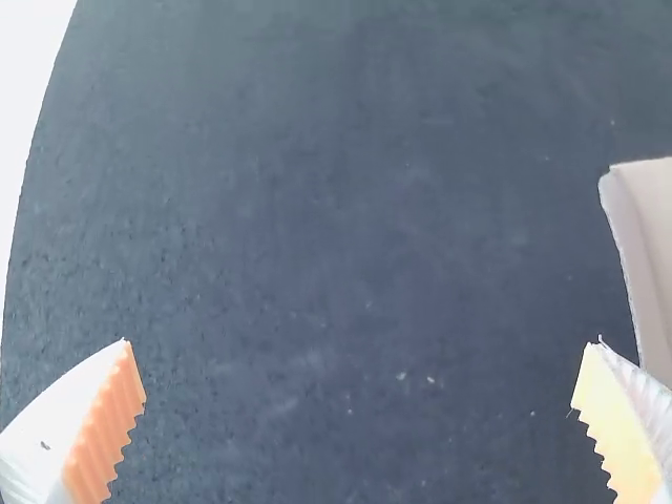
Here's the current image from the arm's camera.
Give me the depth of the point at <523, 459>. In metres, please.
The camera is 0.298 metres from the point at <523, 459>.
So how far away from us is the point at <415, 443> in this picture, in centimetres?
The point at <415, 443> sits about 30.7 centimetres away.
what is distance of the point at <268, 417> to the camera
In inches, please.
Close to 12.5 inches.
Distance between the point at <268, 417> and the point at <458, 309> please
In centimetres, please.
Best guess: 12.9 centimetres.
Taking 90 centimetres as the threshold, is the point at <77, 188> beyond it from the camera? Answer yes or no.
no
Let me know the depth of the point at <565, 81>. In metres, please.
Depth: 0.427 metres.
